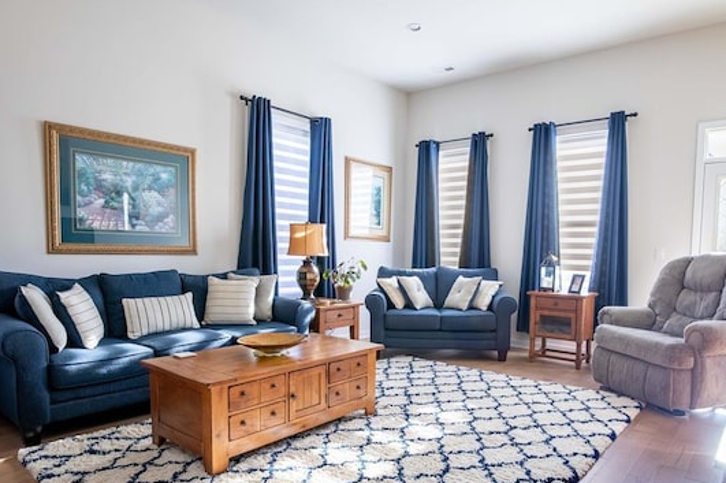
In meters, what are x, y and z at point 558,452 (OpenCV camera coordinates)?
(1.07, 1.15, 2.67)

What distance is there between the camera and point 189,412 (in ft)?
7.87

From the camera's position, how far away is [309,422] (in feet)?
9.08

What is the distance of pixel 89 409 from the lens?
9.37ft

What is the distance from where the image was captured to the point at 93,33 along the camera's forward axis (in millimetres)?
3732

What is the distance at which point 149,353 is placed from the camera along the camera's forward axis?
3123 mm

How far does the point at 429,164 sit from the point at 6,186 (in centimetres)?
448

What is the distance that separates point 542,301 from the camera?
4.96m

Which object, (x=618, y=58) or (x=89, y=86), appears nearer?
(x=89, y=86)

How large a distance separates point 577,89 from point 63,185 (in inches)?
196

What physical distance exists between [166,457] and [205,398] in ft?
1.71

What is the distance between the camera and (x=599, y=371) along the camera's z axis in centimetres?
390

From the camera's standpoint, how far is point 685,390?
10.8ft

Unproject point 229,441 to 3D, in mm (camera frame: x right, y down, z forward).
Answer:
(-656, 977, 2359)

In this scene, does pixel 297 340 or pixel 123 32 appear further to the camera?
pixel 123 32

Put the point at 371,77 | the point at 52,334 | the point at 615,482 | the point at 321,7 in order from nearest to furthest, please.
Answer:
the point at 615,482
the point at 52,334
the point at 321,7
the point at 371,77

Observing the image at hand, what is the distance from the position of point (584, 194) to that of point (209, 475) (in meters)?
4.60

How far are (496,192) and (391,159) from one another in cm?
143

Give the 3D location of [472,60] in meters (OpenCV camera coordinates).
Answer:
(1.20, -1.98, 5.51)

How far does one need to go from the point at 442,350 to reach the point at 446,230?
1663mm

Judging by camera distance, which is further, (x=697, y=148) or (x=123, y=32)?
(x=697, y=148)

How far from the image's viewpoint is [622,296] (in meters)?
4.88

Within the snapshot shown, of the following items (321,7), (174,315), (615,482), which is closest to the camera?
(615,482)
